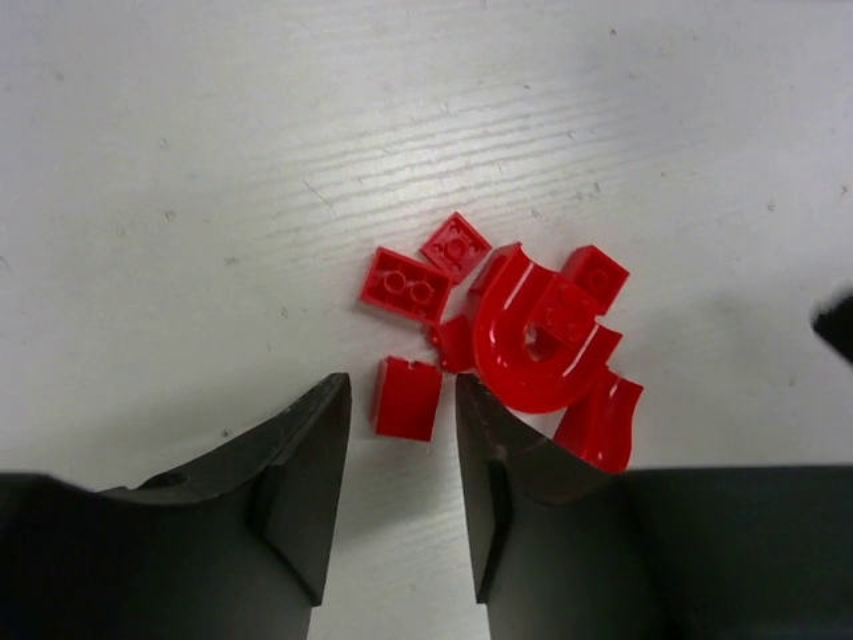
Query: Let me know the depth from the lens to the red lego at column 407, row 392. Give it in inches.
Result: 5.6 inches
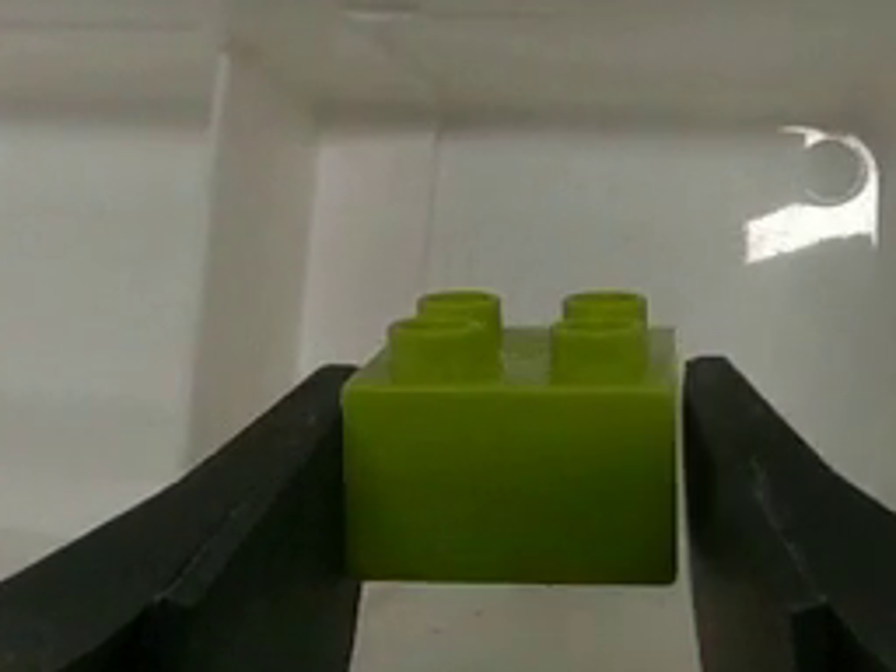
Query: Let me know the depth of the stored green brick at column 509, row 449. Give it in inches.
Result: 5.0 inches
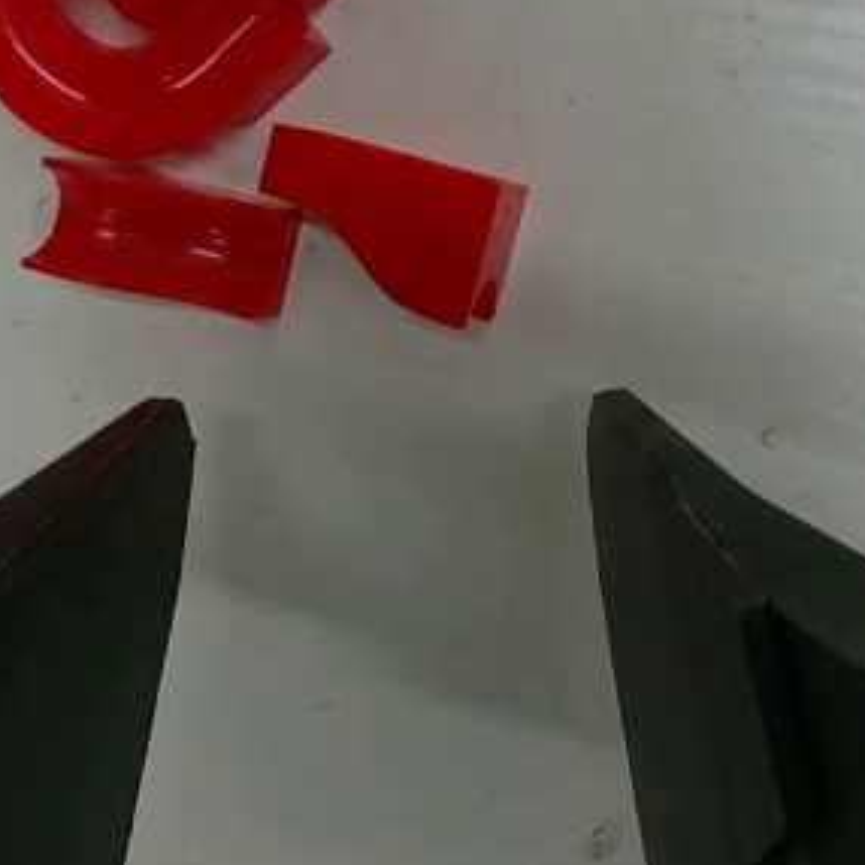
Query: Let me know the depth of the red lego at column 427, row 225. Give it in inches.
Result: 5.9 inches
